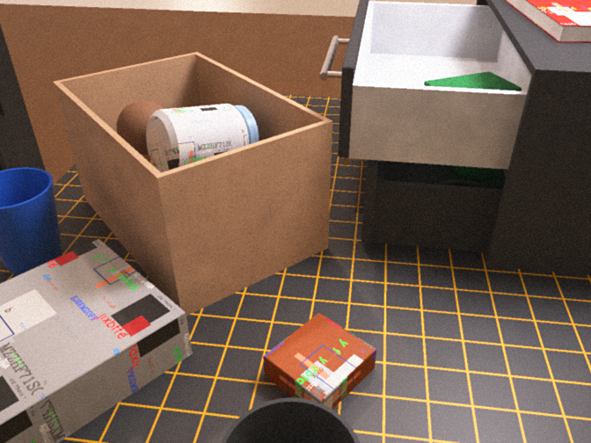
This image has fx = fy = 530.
- Could you estimate how far the cup at pixel <18, 224> is from the camera?
- Roughly 57.6 cm.
- distance the box at pixel <319, 362> and the cup at pixel <18, 224>
- 35.4 cm
- The jar at pixel <197, 134> — depth?
- About 59.1 cm from the camera.
- Tell me the distance between the spot at <336, 346> and the jar at pixel <197, 134>.
- Roughly 27.6 cm in a straight line.
